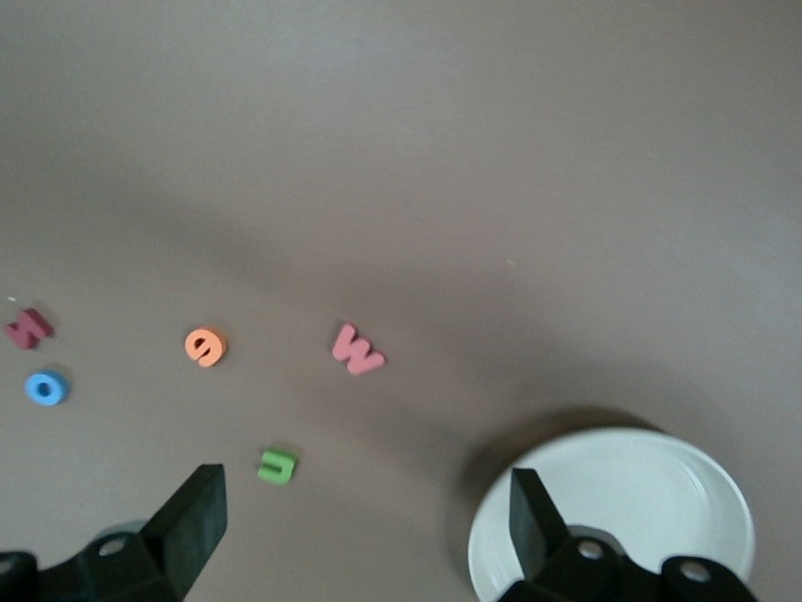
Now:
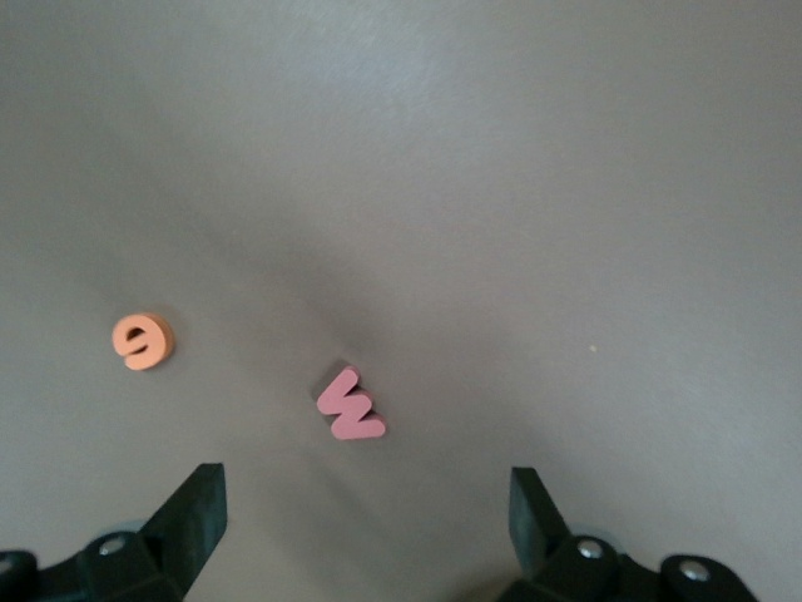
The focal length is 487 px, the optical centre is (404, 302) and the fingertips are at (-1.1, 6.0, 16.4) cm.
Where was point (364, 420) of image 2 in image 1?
[368, 356]
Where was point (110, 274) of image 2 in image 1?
[170, 307]
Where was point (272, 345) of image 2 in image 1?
[291, 323]
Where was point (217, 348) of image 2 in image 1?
[256, 336]
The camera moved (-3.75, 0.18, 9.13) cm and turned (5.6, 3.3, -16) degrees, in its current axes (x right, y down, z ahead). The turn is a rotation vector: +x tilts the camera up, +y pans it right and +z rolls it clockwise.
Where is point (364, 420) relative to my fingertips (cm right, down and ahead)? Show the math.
Match in image 1: (368, 356)
Lens distortion: small
Corrected for the turn = (368, 356) rotated by (-5.6, -3.3, 16) degrees = (319, 388)
Parallax in x = 319 − 364 = -45 px
Pixels from centre = 319 − 404 = -85 px
Depth = (focal length × move right − pixels from centre × move ahead) / parallax = (487 × (-3.75) − (-85) × 9.13) / (-45) = (-1826.25 − (-776.05)) / (-45) = -1050.2 / (-45) = 23.3 cm
Right of the camera = (x − centre x) × depth / focal length = (364 − 404) × 23.3 / 487 = -1.9 cm
Down from the camera = (y − centre y) × depth / focal length = (420 − 302) × 23.3 / 487 = 5.6 cm
From the fingertips = (right, down, depth) − fingertips = (-1.9, 5.6, 23.3) − (-1.1, 6.0, 16.4) = (-0.8, -0.4, 6.9) cm
Between the fingers? no
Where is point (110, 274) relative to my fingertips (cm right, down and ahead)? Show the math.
Match in image 1: (170, 307)
Lens distortion: small
Corrected for the turn = (170, 307) rotated by (-5.6, -3.3, 16) degrees = (136, 284)
Parallax in x = 136 − 110 = 26 px
Pixels from centre = 136 − 404 = -268 px
Depth = (focal length × move right − pixels from centre × move ahead) / parallax = (487 × (-3.75) − (-268) × 9.13) / 26 = (-1826.25 − (-2446.84)) / 26 = 620.59 / 26 = 23.9 cm
Right of the camera = (x − centre x) × depth / focal length = (110 − 404) × 23.9 / 487 = -14.4 cm
Down from the camera = (y − centre y) × depth / focal length = (274 − 302) × 23.9 / 487 = -1.4 cm
From the fingertips = (right, down, depth) − fingertips = (-14.4, -1.4, 23.9) − (-1.1, 6.0, 16.4) = (-13.3, -7.4, 7.5) cm
Between the fingers? no
